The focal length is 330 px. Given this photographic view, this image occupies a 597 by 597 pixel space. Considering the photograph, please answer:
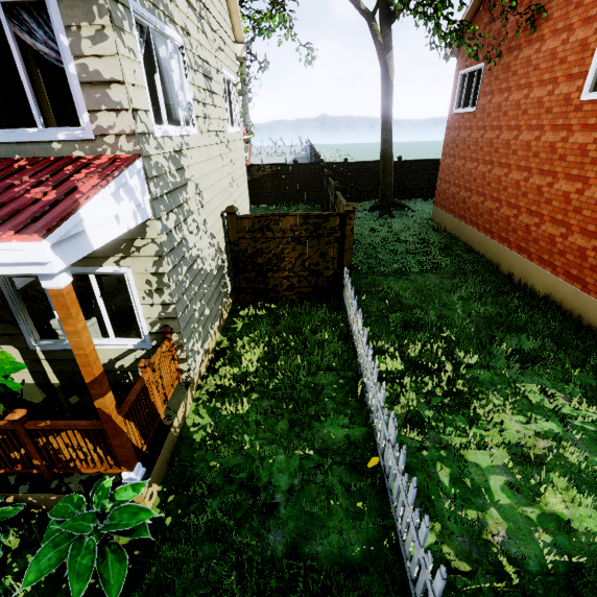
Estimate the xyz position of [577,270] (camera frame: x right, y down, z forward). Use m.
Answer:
(6.23, -0.60, 7.60)

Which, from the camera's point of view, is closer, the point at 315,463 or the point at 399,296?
the point at 315,463

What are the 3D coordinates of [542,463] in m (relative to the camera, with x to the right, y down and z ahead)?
(3.30, 2.25, 4.53)

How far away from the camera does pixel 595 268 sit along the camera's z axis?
7142mm

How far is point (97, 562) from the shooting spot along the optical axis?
326 centimetres

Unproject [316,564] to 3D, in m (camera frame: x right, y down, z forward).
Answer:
(0.19, 2.88, 3.53)

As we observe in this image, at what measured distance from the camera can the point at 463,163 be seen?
12905 mm

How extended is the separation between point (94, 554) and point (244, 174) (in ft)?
34.6

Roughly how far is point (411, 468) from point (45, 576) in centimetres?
437

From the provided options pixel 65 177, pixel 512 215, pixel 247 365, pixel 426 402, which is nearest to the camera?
pixel 65 177

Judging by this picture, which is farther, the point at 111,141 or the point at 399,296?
the point at 399,296

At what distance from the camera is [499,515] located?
3.94m

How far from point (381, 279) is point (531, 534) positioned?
23.9 ft

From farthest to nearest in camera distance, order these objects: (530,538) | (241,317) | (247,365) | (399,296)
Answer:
(399,296)
(241,317)
(247,365)
(530,538)

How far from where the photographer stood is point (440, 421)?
5.18m

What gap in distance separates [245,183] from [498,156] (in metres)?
8.10

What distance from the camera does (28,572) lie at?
10.1ft

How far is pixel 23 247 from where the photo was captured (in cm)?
247

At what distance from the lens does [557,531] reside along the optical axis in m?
3.77

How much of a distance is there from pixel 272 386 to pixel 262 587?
286 cm

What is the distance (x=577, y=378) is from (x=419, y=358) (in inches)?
106

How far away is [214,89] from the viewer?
24.8 feet

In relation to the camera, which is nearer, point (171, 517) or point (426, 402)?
point (171, 517)
